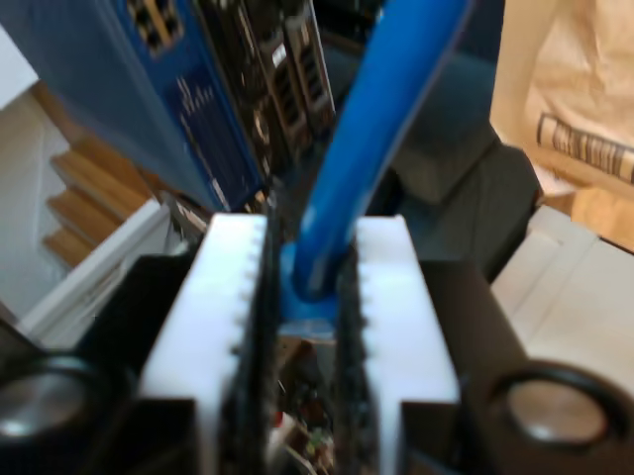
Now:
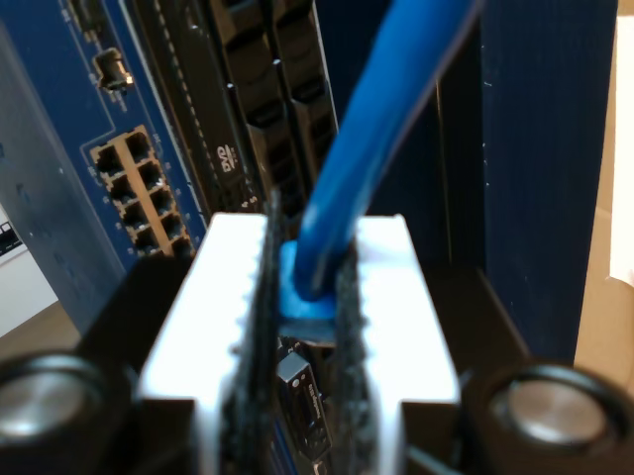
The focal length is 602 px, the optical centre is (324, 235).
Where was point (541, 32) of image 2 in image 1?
out of view
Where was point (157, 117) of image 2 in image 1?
out of view
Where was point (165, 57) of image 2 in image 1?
out of view
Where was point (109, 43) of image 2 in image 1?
out of view
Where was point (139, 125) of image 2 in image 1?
out of view
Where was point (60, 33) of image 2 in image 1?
out of view
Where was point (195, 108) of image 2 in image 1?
out of view
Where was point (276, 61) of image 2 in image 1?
out of view
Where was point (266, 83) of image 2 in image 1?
out of view
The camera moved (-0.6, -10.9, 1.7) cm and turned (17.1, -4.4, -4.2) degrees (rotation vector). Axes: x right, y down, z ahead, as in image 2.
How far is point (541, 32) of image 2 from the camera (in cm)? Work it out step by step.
Match in image 1: out of view, so can't triangulate
Depth ≈ 35.5 cm
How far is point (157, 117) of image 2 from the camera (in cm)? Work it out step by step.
Match in image 1: out of view, so can't triangulate
Depth ≈ 26.1 cm
